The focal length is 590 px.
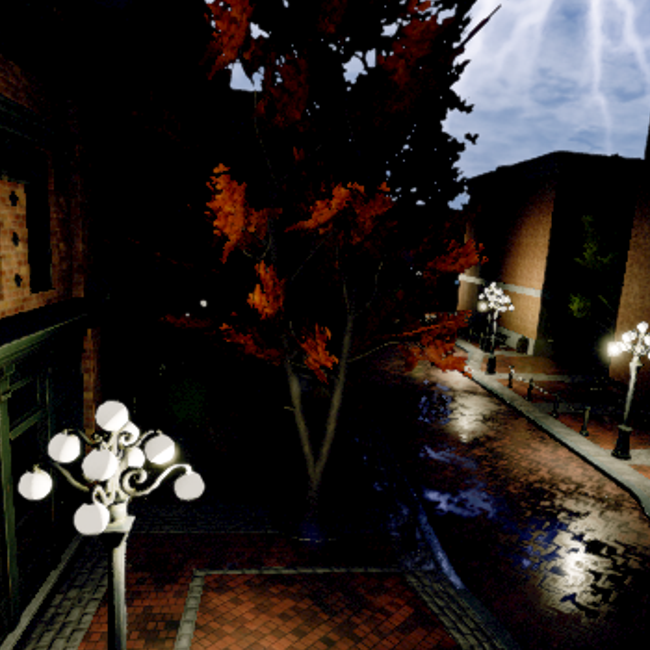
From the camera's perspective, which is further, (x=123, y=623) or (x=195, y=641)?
(x=195, y=641)

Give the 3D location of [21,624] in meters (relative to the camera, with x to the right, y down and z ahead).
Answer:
(-3.88, 3.89, 7.63)

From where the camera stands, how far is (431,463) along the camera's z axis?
48.2 feet

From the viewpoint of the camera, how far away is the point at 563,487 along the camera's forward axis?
1347 centimetres

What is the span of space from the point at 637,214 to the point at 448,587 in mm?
19502

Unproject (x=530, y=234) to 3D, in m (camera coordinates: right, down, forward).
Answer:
(11.54, -4.88, 32.90)

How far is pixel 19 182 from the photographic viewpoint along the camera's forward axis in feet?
25.3

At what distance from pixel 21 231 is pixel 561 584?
958 cm

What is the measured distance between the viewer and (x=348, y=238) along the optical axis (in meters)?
9.40

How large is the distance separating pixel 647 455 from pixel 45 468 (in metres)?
14.8

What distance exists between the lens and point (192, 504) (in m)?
11.5

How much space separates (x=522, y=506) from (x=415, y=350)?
5.22m

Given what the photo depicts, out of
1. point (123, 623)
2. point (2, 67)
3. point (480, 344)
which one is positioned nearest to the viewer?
point (123, 623)

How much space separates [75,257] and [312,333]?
3.94 m

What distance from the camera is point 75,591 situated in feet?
28.0

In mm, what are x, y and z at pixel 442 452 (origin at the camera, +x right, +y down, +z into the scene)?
(3221, 3479, 15581)

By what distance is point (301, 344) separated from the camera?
9379 millimetres

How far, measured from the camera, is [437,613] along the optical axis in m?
8.28

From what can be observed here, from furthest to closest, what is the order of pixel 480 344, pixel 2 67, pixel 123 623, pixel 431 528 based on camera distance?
pixel 480 344
pixel 431 528
pixel 2 67
pixel 123 623

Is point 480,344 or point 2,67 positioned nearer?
point 2,67

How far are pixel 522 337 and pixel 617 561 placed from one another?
22689mm

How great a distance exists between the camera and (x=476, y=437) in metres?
17.0
